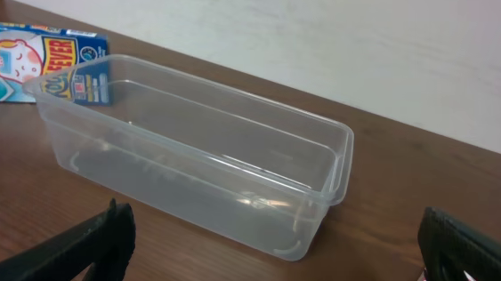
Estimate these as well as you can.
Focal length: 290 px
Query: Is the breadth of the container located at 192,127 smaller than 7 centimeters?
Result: nope
